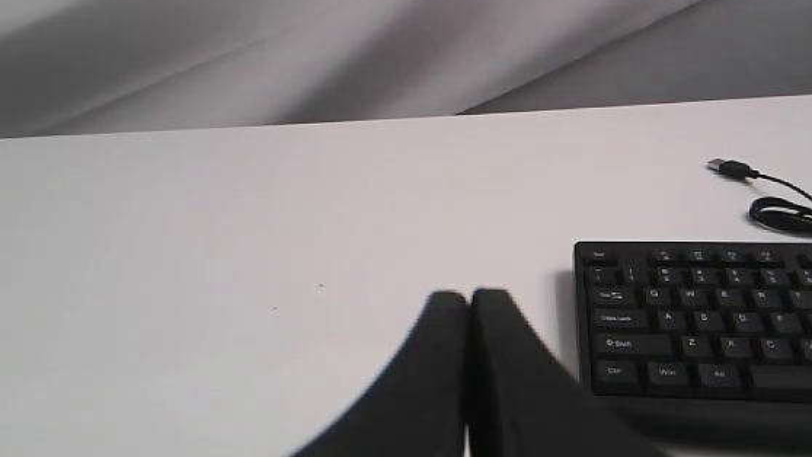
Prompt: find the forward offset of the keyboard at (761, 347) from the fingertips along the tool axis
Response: 202 mm

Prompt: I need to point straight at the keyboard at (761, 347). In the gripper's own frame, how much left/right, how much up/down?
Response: right by 145 mm, then down by 129 mm

